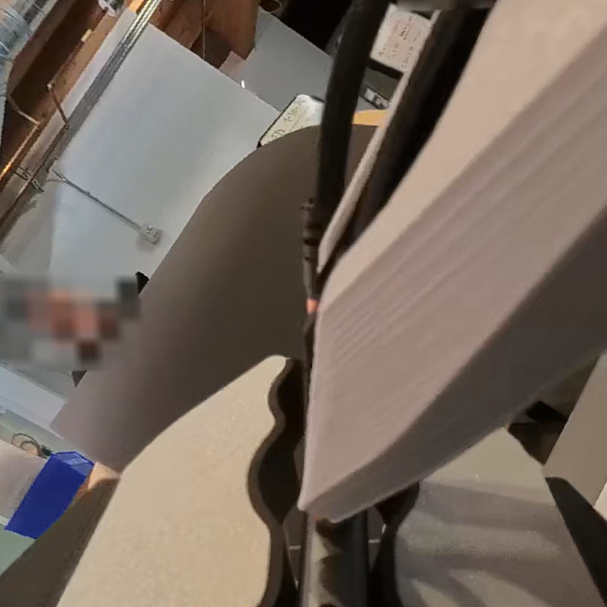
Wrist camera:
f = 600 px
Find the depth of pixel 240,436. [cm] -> It's 10.0 cm away.
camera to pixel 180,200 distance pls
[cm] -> Somewhere near 479.9 cm.
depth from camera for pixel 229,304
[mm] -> I'd estimate 423 mm.
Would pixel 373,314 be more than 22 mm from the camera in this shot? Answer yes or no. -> yes
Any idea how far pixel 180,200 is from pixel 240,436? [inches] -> About 190.3 in.
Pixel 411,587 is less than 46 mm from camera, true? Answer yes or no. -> no
